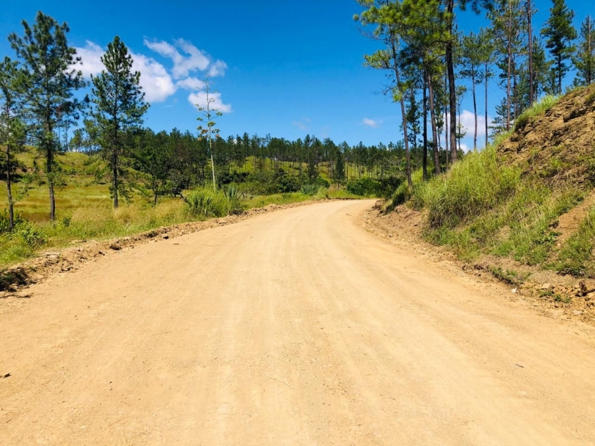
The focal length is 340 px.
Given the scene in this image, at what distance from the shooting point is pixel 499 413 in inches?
100

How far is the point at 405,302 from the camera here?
486 centimetres

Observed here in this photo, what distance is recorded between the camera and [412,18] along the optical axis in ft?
42.5

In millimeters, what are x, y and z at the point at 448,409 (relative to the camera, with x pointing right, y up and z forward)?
(1163, -1436, 2582)

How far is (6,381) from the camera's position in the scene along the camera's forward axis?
117 inches

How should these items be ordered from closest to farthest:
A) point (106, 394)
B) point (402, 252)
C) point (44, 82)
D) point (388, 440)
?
point (388, 440) → point (106, 394) → point (402, 252) → point (44, 82)

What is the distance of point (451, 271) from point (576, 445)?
188 inches

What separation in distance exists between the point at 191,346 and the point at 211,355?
322mm

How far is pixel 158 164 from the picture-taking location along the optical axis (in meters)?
38.5

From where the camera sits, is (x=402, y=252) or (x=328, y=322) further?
(x=402, y=252)

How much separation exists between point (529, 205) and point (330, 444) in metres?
7.16

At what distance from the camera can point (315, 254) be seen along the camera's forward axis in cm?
800

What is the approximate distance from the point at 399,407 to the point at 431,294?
117 inches

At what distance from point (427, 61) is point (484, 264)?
13.0 m

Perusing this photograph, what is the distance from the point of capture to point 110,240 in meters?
9.75

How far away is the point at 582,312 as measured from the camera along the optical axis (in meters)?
4.33

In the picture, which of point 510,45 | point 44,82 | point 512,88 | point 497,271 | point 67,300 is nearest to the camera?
point 67,300

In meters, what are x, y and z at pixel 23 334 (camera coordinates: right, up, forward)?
(-3.18, -1.29, 3.89)

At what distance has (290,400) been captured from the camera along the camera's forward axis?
2713 mm

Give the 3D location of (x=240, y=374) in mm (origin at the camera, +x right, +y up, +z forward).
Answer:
(-524, -1388, 3074)

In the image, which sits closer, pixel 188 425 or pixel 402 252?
pixel 188 425

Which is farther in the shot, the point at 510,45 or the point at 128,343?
the point at 510,45

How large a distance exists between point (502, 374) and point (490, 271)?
145 inches
